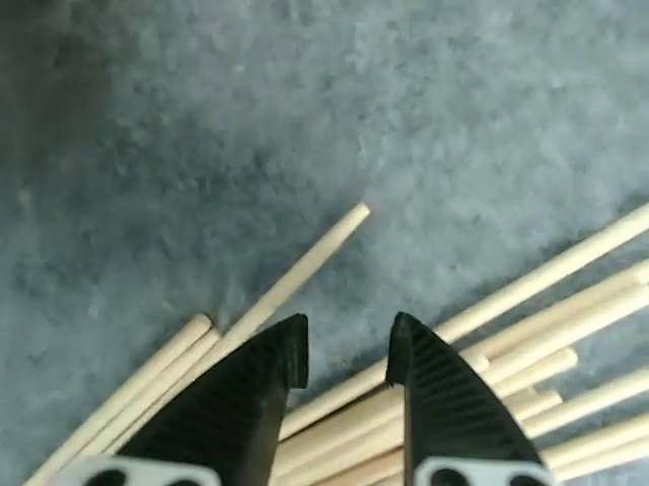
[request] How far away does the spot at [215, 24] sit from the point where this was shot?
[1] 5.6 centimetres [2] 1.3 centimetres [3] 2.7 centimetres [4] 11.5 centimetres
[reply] 4
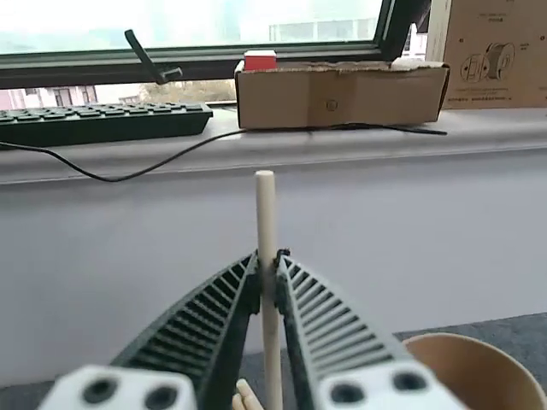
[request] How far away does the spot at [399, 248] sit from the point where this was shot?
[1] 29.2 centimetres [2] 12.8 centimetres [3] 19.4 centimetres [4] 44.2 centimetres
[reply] 4
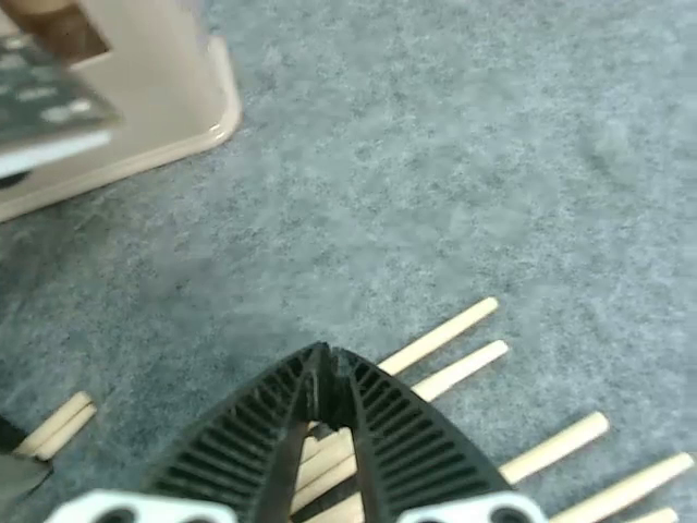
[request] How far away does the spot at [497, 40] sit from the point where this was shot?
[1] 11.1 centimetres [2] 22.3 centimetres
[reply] 2
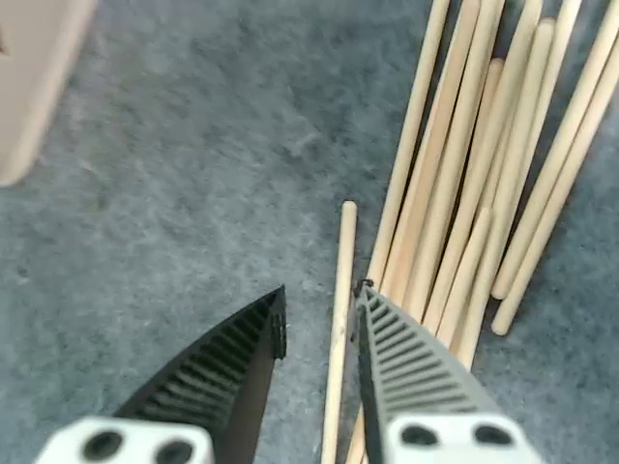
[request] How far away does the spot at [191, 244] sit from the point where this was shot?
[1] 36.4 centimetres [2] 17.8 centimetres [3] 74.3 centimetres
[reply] 2
